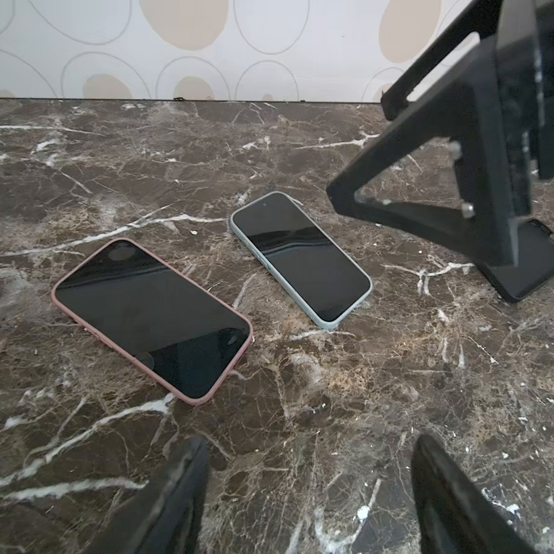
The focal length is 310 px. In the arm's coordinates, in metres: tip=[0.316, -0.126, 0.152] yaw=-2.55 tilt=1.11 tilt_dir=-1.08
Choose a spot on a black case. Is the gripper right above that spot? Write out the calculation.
Black case: pixel (538, 266)
Where the gripper would land: (265, 492)
Error right in the image: about 0.317 m
Error up in the image: about 0.217 m
Image right, in the arm's axes = (cos(yaw), sin(yaw)) = (cos(-2.55), sin(-2.55)) = (-0.830, -0.558)
Image up, in the arm's axes = (-sin(yaw), cos(yaw)) = (0.558, -0.830)
Move = error right * image right + error up * image up = 0.317 * (-0.830, -0.558) + 0.217 * (0.558, -0.830) = (-0.142, -0.357) m
Target = tip + move = (0.316, -0.126) + (-0.142, -0.357) = (0.174, -0.483) m
Distance to move = sqrt((-0.142)^2 + (-0.357)^2) = 0.384 m
Lined up (within 0.02 m)? 0.384 >= 0.02, so no
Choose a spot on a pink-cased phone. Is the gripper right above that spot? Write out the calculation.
Pink-cased phone: pixel (152, 316)
Where the gripper would land: (265, 492)
Error right in the image: about -0.099 m
Error up in the image: about 0.110 m
Image right, in the arm's axes = (cos(yaw), sin(yaw)) = (cos(-2.55), sin(-2.55)) = (-0.830, -0.558)
Image up, in the arm's axes = (-sin(yaw), cos(yaw)) = (0.558, -0.830)
Move = error right * image right + error up * image up = -0.099 * (-0.830, -0.558) + 0.110 * (0.558, -0.830) = (0.144, -0.036) m
Target = tip + move = (0.316, -0.126) + (0.144, -0.036) = (0.460, -0.162) m
Distance to move = sqrt(0.144^2 + (-0.036)^2) = 0.148 m
Lined up (within 0.02 m)? 0.148 >= 0.02, so no
